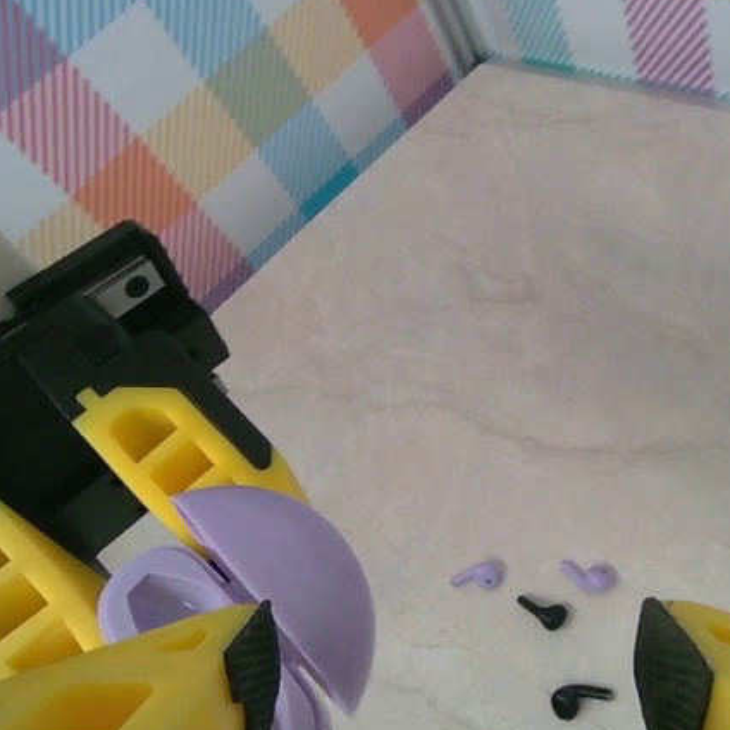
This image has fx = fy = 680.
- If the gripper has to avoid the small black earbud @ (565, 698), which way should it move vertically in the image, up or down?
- up
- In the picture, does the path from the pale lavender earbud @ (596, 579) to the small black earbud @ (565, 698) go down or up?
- down
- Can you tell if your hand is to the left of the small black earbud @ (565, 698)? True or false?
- true
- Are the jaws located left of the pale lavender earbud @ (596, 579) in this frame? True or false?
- true
